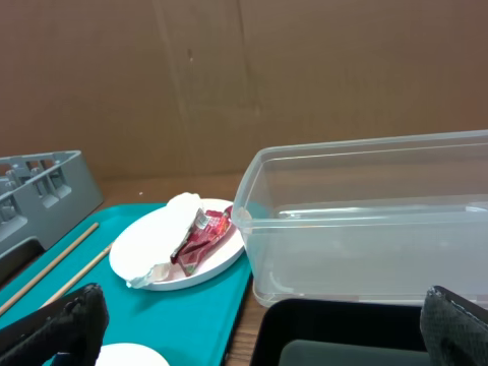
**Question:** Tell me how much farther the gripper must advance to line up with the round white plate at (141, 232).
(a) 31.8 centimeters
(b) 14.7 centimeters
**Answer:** a

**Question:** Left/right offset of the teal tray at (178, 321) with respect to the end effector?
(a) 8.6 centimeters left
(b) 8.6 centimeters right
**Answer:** a

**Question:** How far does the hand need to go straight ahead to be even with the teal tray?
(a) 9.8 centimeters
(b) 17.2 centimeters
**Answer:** b

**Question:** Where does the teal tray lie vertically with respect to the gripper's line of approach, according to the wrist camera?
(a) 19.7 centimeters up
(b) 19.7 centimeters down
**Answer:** b

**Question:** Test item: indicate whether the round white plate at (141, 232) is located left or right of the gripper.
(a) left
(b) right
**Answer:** a

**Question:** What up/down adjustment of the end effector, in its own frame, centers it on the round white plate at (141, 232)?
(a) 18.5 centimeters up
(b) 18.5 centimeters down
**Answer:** b

